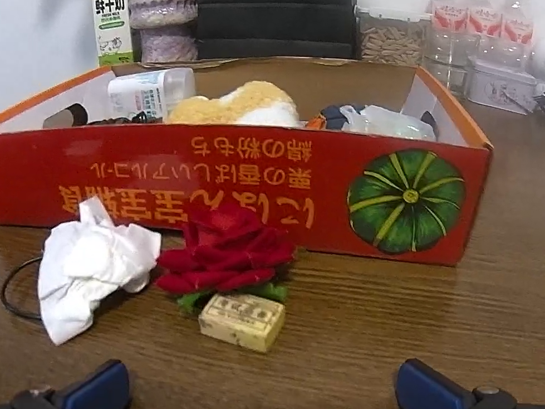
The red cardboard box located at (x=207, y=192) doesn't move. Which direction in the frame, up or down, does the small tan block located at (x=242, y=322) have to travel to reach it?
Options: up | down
up
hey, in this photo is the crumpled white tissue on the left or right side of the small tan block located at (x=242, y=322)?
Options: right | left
left
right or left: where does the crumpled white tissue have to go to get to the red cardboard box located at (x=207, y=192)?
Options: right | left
right
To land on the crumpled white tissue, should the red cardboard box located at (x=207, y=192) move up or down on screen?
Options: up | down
down
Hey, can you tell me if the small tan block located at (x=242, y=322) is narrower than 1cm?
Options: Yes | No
No
